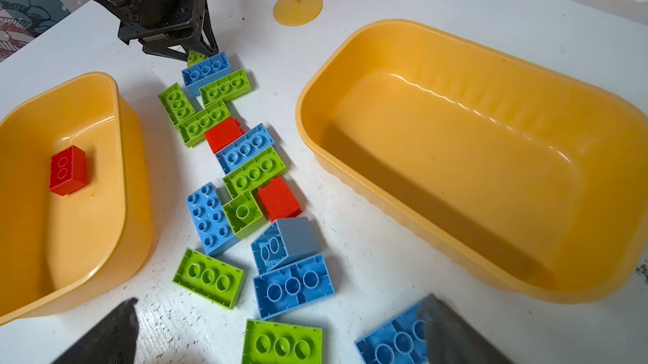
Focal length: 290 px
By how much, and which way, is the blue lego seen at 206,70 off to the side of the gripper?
9.6 cm left or so.
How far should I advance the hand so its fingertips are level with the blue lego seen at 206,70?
32.8 cm ahead.
